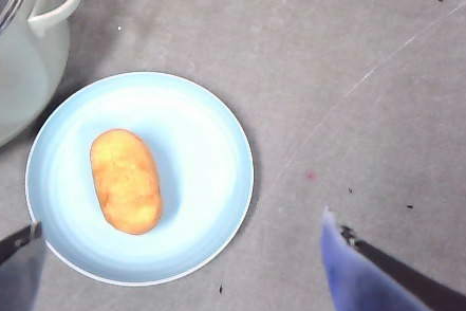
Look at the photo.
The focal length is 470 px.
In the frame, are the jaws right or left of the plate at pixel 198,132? left
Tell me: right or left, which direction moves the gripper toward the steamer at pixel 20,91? left
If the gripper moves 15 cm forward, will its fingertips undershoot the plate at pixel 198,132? yes
